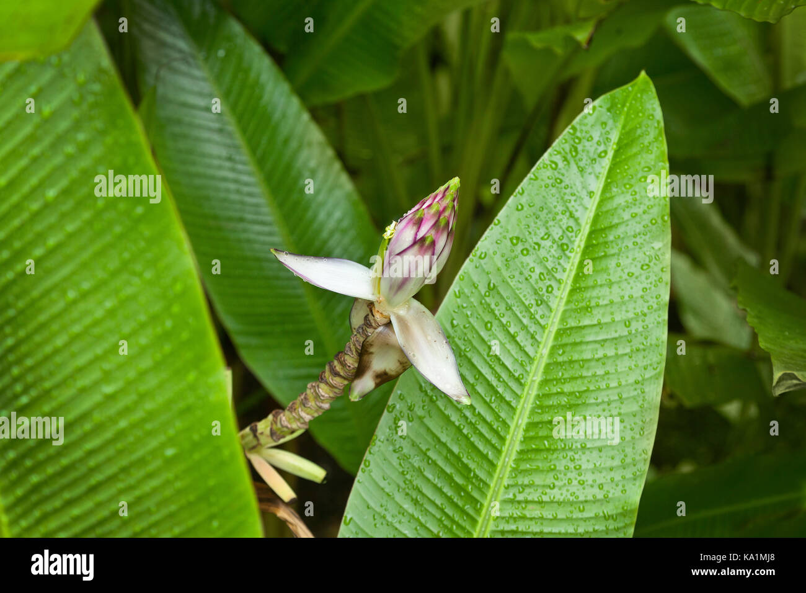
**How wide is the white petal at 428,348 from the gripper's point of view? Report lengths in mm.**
I'd say 30 millimeters.

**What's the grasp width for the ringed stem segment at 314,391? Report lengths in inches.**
About 0.9 inches.

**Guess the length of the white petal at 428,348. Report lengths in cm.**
I'd guess 7.9 centimeters.

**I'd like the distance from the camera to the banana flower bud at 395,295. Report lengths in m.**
0.510 meters or so.

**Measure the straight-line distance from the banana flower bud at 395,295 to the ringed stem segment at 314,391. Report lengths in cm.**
approx 11.3 centimeters

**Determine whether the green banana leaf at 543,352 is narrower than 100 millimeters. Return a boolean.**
false

